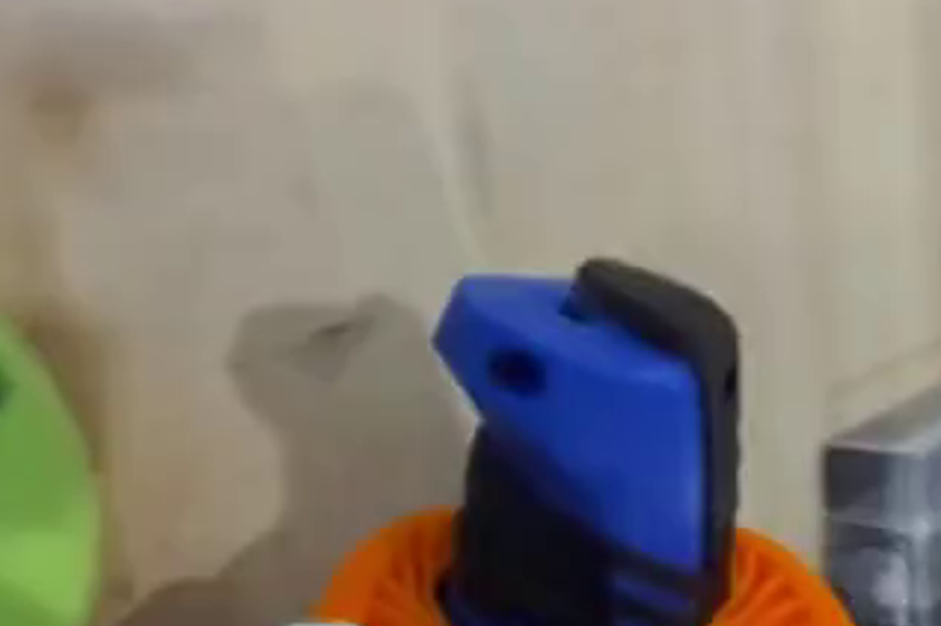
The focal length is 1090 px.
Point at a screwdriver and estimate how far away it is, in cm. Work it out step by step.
Location: (583, 529)
Endpoints: (449, 562), (728, 562)
Apparent size = 728 - 449 = 279 px
True size: about 4.2 cm
Depth = focal length * true size / apparent size = 1090 * 4.2 / 279 = 16.4 cm
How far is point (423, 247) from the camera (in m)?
0.22
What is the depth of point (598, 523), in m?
0.15
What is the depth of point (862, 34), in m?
0.33
